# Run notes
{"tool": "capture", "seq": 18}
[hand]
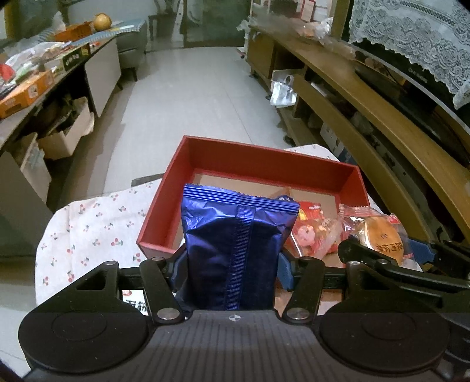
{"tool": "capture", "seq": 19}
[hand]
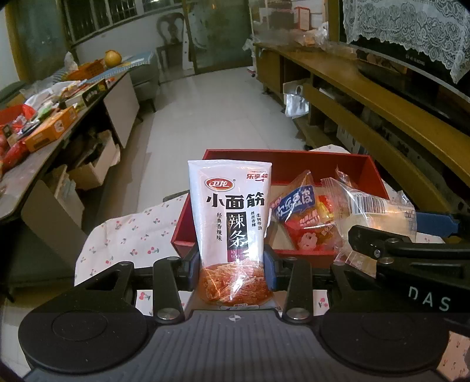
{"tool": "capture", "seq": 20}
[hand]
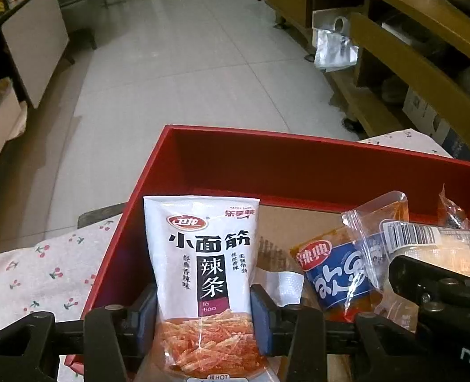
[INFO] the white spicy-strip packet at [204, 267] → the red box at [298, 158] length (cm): 14
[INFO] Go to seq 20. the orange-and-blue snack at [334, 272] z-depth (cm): 19
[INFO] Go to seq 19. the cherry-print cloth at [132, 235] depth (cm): 33
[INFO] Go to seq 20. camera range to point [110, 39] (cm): 140
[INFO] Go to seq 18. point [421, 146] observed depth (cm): 31
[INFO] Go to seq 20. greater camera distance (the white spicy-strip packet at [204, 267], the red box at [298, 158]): red box
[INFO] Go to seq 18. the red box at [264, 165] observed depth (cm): 34
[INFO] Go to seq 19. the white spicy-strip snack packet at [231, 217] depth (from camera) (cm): 15
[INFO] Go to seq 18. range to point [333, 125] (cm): 53
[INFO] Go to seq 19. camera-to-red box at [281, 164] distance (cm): 36
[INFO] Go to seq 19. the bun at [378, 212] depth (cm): 13
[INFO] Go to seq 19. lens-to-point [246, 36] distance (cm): 206
